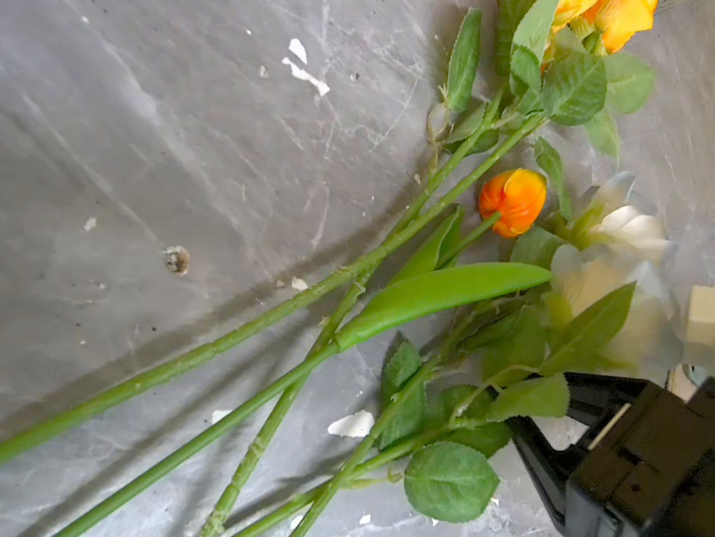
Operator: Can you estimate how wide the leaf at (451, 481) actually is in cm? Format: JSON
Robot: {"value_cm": 3.9}
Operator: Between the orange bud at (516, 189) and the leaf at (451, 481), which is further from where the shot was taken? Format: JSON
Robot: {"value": "orange bud"}
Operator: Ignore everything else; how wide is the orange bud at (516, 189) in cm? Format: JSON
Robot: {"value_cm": 3.5}
